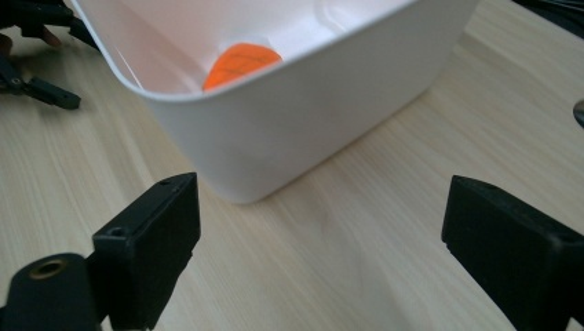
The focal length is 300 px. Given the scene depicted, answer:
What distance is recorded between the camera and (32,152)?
0.29 m

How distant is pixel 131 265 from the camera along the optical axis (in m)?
0.06

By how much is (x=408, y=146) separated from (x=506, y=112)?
108 mm

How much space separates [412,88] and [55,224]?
1.073 ft

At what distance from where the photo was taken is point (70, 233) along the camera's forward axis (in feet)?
0.82

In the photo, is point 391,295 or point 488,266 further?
point 391,295

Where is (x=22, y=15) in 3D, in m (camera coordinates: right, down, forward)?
(-0.265, -0.147, 0.294)

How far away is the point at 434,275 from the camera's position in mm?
225

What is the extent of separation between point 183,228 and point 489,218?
0.08 metres

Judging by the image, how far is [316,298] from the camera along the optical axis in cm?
22.0

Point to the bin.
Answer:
(289, 104)

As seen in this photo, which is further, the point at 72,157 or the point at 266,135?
the point at 72,157

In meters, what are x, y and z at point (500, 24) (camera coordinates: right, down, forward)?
(0.242, -0.163, 0.344)

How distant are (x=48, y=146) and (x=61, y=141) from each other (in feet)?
0.04

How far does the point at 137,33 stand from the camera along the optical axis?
0.25m

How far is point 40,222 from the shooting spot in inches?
9.99

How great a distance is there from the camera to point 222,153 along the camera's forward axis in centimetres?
16.4

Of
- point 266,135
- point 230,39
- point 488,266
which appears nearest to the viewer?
point 488,266
